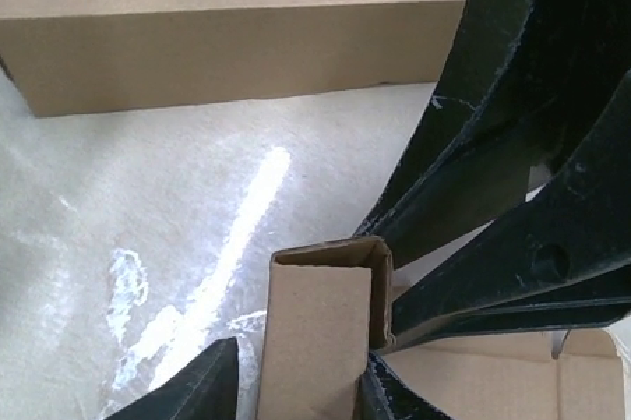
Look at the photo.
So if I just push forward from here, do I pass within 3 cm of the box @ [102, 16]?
No.

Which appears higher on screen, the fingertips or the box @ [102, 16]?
The box @ [102, 16].

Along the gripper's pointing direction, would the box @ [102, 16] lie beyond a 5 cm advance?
Yes.

